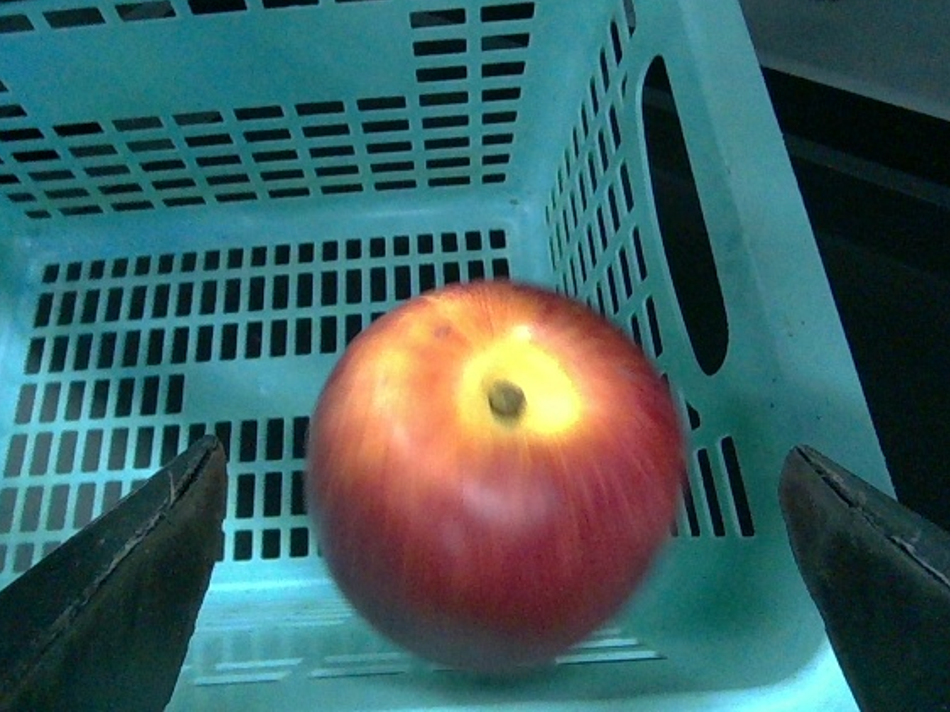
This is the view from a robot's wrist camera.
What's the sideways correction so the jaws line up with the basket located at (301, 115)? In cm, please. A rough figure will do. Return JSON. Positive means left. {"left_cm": 8}
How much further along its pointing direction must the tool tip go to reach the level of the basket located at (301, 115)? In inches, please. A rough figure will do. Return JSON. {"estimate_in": 10}
